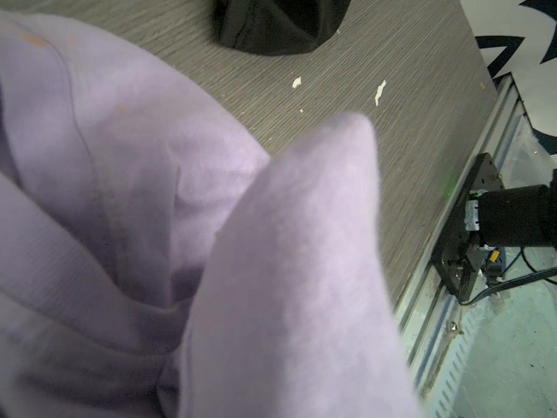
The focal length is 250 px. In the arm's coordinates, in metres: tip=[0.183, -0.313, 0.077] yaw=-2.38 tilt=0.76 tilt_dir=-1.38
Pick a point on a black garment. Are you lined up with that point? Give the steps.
Black garment: pixel (274, 23)
Spot straight below the gripper: (192, 324)
Error right in the image: about 0.040 m
Error up in the image: about 0.179 m
Image right, in the arm's axes = (cos(yaw), sin(yaw)) = (cos(-2.38), sin(-2.38)) = (-0.724, -0.690)
Image up, in the arm's axes = (-sin(yaw), cos(yaw)) = (0.690, -0.724)
Move = error right * image right + error up * image up = 0.040 * (-0.724, -0.690) + 0.179 * (0.690, -0.724) = (0.095, -0.157) m
Target = tip + move = (0.183, -0.313) + (0.095, -0.157) = (0.278, -0.470) m
Distance to move = sqrt(0.095^2 + (-0.157)^2) = 0.184 m
Lined up (within 0.02 m)? 0.184 >= 0.02, so no
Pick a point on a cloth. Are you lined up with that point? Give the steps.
Cloth: pixel (108, 157)
Spot straight below the gripper: (192, 324)
Error right in the image: about -0.050 m
Error up in the image: about 0.071 m
Image right, in the arm's axes = (cos(yaw), sin(yaw)) = (cos(-2.38), sin(-2.38)) = (-0.724, -0.690)
Image up, in the arm's axes = (-sin(yaw), cos(yaw)) = (0.690, -0.724)
Move = error right * image right + error up * image up = -0.050 * (-0.724, -0.690) + 0.071 * (0.690, -0.724) = (0.085, -0.017) m
Target = tip + move = (0.183, -0.313) + (0.085, -0.017) = (0.268, -0.330) m
Distance to move = sqrt(0.085^2 + (-0.017)^2) = 0.087 m
Lined up (within 0.02 m)? 0.087 >= 0.02, so no
